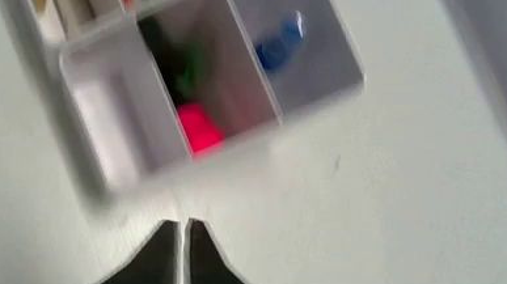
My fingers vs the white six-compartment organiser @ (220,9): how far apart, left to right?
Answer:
right: 1.5 cm
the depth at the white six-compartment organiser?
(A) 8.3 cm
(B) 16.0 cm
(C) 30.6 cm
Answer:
C
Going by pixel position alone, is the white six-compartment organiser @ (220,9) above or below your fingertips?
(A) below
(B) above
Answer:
B
